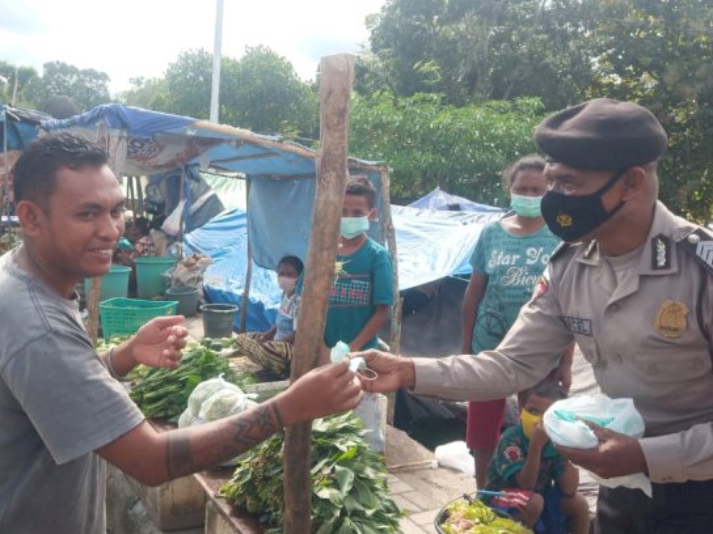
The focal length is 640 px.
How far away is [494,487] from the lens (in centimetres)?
393

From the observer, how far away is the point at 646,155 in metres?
2.01

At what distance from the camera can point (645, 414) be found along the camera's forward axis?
2.06m

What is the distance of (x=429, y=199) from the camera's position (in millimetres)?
12807

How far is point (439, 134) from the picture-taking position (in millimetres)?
15678

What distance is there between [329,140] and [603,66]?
2114 centimetres

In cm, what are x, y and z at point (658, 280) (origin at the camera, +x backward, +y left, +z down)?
(-201, -90, 4)

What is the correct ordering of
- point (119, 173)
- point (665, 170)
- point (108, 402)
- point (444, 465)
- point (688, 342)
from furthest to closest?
point (665, 170) > point (119, 173) > point (444, 465) > point (688, 342) > point (108, 402)

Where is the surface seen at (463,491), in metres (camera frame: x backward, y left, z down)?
(-4.78, -0.78, 1.65)

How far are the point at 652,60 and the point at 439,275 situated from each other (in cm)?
1351

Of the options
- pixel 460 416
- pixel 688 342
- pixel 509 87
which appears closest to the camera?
pixel 688 342

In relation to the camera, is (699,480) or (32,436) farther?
(699,480)

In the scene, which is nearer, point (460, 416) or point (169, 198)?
point (460, 416)

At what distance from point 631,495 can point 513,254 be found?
2.35 metres

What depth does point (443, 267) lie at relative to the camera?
842 cm

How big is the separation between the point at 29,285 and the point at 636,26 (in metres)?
20.5

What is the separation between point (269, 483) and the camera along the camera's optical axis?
295cm

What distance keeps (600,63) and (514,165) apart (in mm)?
18297

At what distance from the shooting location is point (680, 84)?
1756cm

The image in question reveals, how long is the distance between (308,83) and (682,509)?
116 ft

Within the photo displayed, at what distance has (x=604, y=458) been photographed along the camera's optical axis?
185 cm

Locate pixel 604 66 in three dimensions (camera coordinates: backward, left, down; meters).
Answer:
(-20.63, -7.69, -6.27)

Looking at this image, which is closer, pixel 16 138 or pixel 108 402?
pixel 108 402
